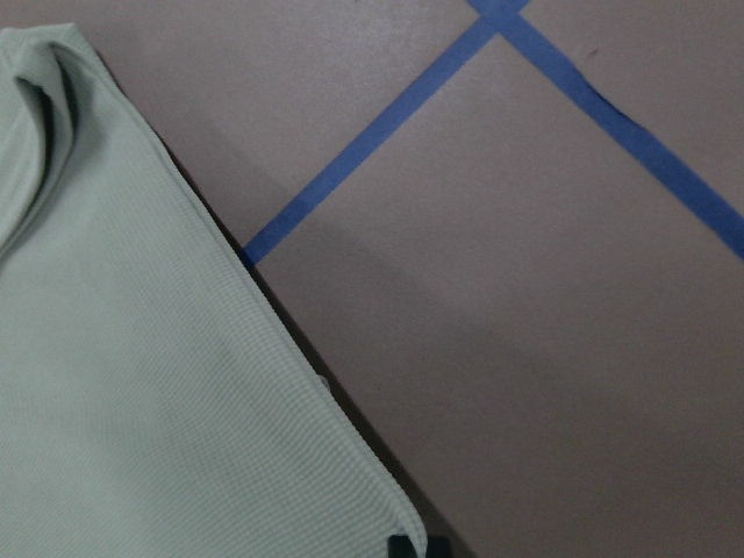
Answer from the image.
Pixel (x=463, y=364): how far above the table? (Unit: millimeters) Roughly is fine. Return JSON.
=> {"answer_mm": 0}
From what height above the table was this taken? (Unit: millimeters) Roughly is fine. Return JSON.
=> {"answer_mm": 205}
